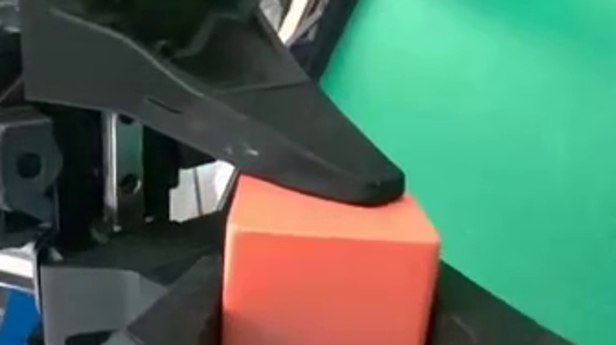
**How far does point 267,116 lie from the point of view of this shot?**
roughly 4.3 inches

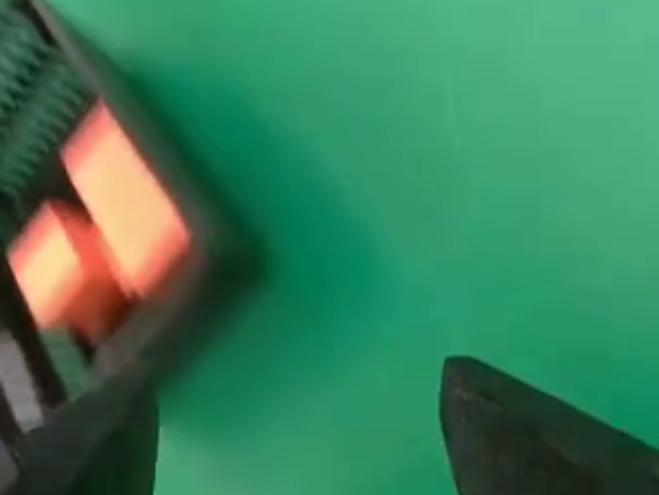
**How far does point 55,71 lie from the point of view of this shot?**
roughly 10.9 inches

